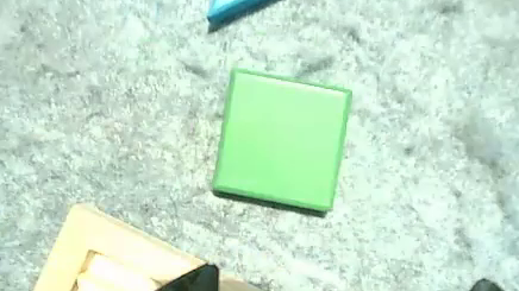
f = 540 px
In a right-to-left scan of the image, is the square wooden tray at pixel (99, 253) met before or after the midpoint? Return JSON.
Answer:
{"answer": "after"}
Which side of centre would the square wooden tray at pixel (99, 253) appear on in a copy of this photo wrongly mirrored left-to-right once, right or left? Return JSON.
Answer:
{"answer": "right"}
